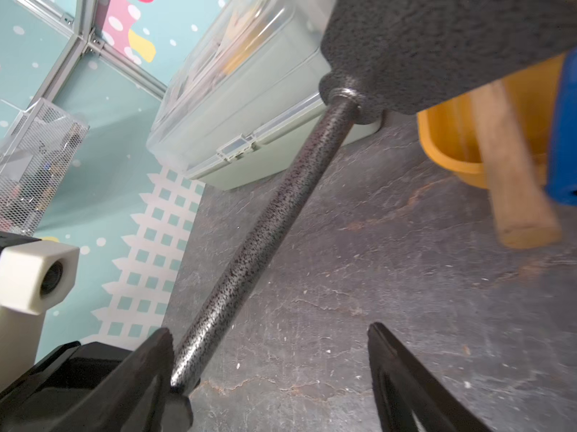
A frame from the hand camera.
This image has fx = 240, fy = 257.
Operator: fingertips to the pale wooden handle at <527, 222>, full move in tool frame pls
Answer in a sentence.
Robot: The TCP reaches the pale wooden handle at <527, 222> after a tool-frame translation of 14.2 cm to the right, 2.2 cm up and 5.5 cm forward.
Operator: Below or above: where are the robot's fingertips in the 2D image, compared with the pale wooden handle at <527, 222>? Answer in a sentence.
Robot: In the 2D image, the robot's fingertips are below the pale wooden handle at <527, 222>.
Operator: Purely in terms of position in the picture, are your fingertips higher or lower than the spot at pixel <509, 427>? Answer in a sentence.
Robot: The fingertips are higher in the picture.
